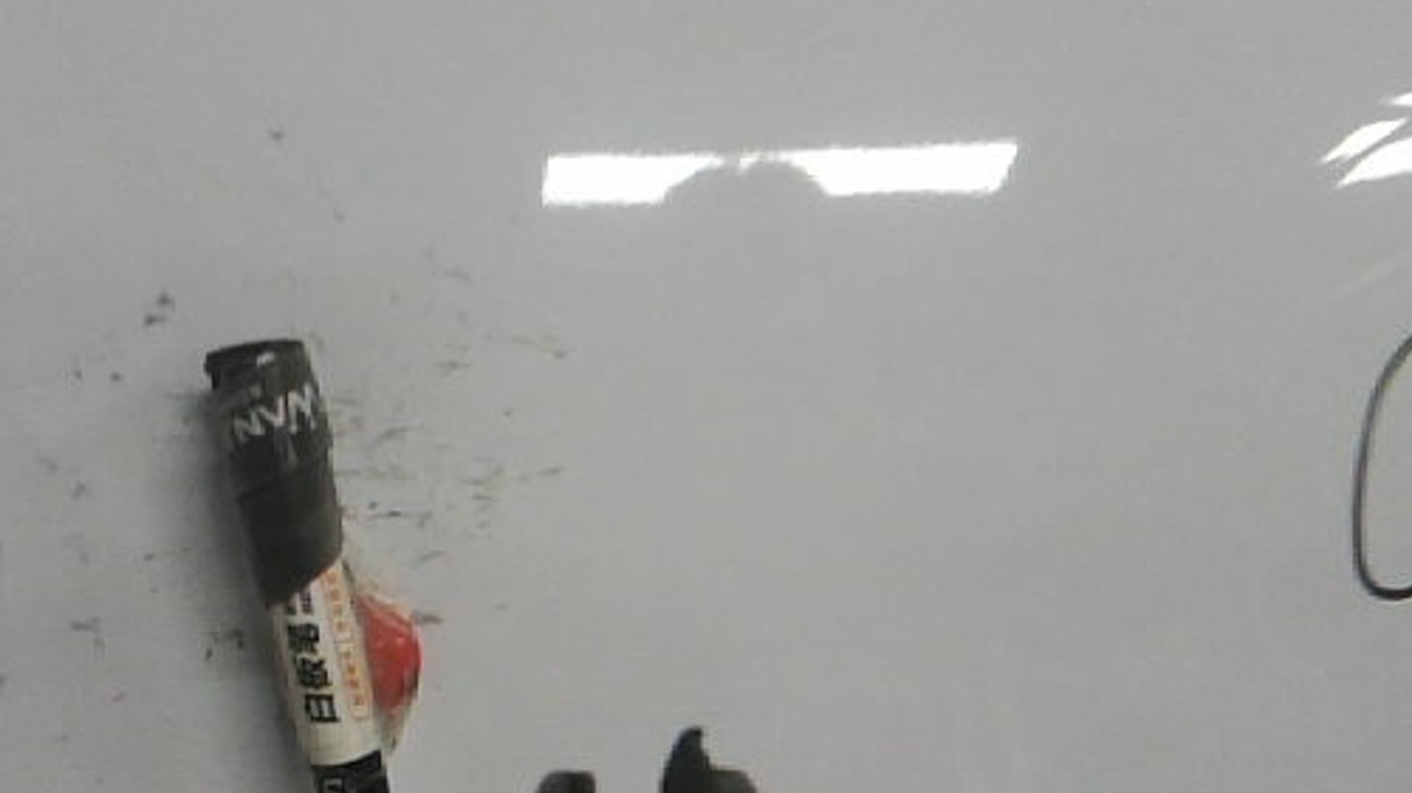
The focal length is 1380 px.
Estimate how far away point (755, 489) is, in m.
0.305
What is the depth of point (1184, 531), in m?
0.321
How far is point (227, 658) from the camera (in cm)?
29.4
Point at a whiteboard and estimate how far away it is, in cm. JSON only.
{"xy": [848, 348], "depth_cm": 30.0}
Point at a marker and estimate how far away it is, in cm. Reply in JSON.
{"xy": [269, 402], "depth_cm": 25.7}
